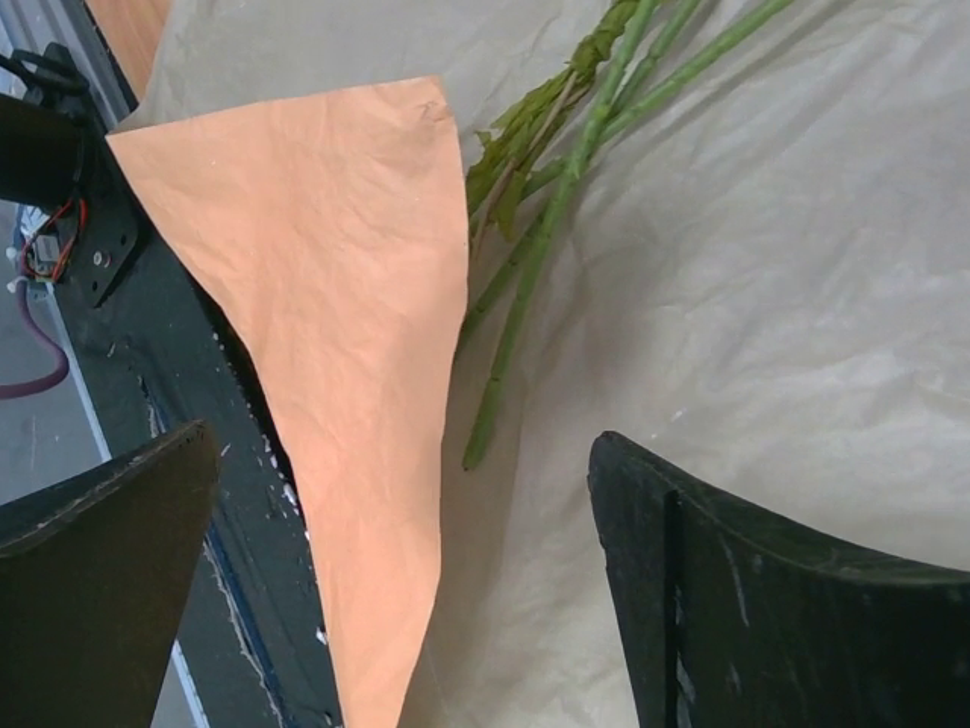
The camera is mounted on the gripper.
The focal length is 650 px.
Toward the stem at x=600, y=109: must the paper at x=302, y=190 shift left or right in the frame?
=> Right.
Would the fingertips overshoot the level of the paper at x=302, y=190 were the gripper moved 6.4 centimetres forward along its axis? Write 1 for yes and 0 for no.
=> 0
